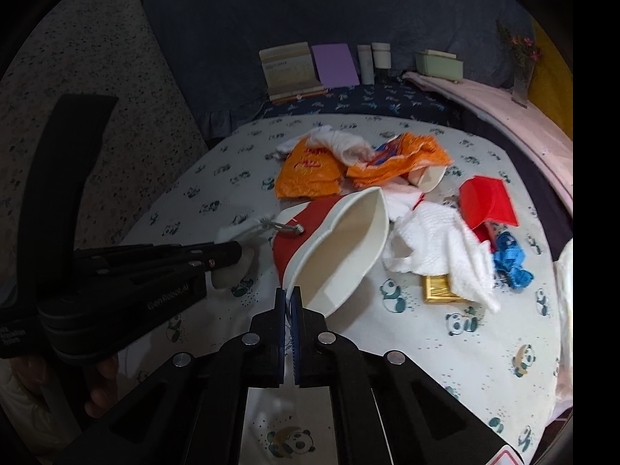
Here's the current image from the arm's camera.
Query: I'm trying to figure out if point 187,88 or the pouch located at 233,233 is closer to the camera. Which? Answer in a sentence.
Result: That's the pouch located at 233,233.
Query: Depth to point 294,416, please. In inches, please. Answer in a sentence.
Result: It's about 5.1 in away.
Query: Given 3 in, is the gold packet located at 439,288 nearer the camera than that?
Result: No.
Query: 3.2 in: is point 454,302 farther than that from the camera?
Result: Yes.
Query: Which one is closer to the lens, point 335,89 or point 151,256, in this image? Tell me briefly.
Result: Point 151,256, it seems.
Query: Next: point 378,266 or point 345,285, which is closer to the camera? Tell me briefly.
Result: Closer: point 345,285
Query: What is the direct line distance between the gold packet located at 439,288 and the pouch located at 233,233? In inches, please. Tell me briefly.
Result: Best guess: 7.1 in.
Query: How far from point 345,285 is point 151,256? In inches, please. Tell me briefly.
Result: About 5.6 in.
